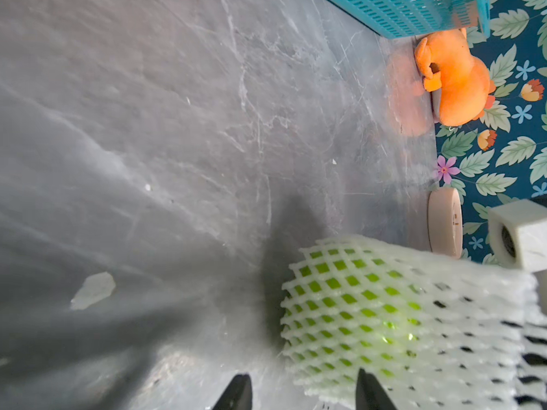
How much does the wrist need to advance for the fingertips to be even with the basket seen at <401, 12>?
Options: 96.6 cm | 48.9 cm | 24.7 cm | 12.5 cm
24.7 cm

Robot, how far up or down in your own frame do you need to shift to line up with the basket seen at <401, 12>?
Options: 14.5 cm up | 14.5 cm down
14.5 cm up

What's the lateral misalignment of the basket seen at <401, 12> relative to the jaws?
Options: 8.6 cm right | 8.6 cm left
8.6 cm right

